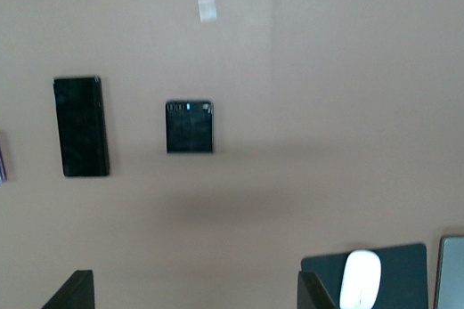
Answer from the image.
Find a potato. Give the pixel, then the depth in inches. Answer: Not in view.
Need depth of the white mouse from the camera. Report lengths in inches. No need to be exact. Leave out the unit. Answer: 22
